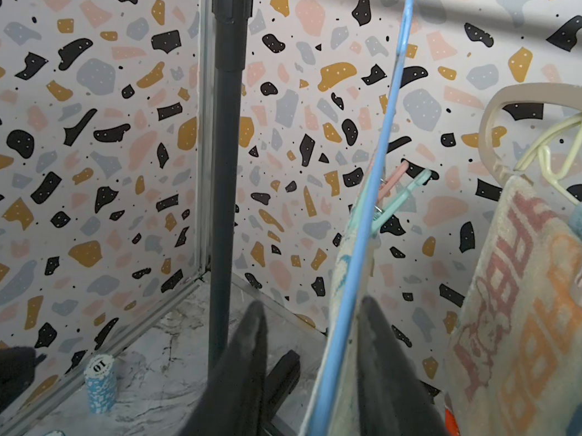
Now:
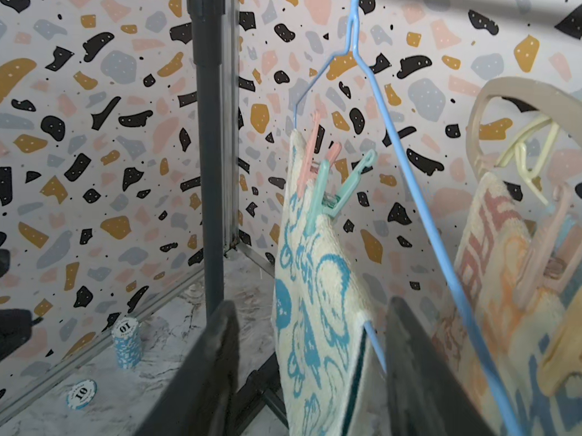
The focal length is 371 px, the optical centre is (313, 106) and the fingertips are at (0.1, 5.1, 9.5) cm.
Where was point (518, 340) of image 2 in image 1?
out of view
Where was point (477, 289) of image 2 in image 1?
[512, 291]
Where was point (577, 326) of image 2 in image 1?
out of view
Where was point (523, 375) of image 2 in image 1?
out of view
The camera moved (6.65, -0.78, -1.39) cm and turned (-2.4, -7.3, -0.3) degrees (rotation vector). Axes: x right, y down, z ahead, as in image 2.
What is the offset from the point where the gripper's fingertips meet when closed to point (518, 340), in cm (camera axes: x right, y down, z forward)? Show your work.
In image 1: out of view, so can't triangulate
Depth by eye ≈ 21.5 cm
Right of the camera ≈ 11.9 cm
Down from the camera ≈ 12.6 cm
From the fingertips = (right, down, depth) - fingertips = (11.9, 12.6, 21.5) - (0.1, 5.1, 9.5) = (11.8, 7.5, 12.0) cm
Between the fingers? no
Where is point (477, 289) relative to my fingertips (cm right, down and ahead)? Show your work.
In image 1: (512, 291)
Lens distortion: small
Without the rotation = (512, 291) rotated by (2.4, 7.3, 0.3) degrees = (572, 287)
Parallax in x = 572 - 477 = 95 px
Pixels from centre = 572 - 313 = 259 px
Depth = (focal length × move right - pixels from centre × move ahead) / parallax = (371 × 6.65 - 259 × (-1.39)) / 95 = (2467.15 - (-360.01)) / 95 = 2827.16 / 95 = 29.8 cm
Right of the camera ≈ 13.2 cm
Down from the camera ≈ 13.7 cm
From the fingertips = (right, down, depth) - fingertips = (13.2, 13.7, 29.8) - (0.1, 5.1, 9.5) = (13.1, 8.6, 20.3) cm
Between the fingers? no
